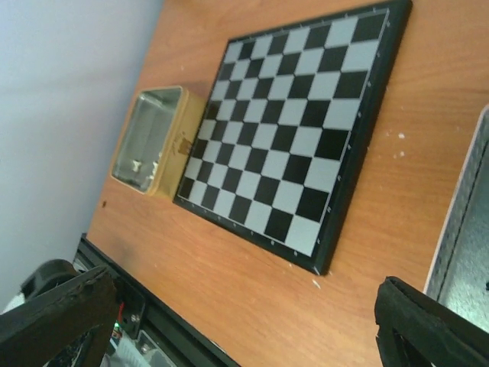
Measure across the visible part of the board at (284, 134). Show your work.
Actual span ≈ 27.8 cm
Endpoints: (249, 240), (325, 16)
Span in the image = √((325 − 249)² + (240 − 16)²) = 237 px
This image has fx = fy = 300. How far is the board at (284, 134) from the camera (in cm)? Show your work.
Distance = focal length × actual span / span in the image = 300 × 27.8 / 237 = 35.2 cm
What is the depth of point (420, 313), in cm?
7.0
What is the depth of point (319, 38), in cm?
34.7
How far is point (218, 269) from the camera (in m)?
0.392
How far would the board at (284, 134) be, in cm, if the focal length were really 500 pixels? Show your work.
Distance = focal length × actual span / span in the image = 500 × 27.8 / 237 = 58.6 cm
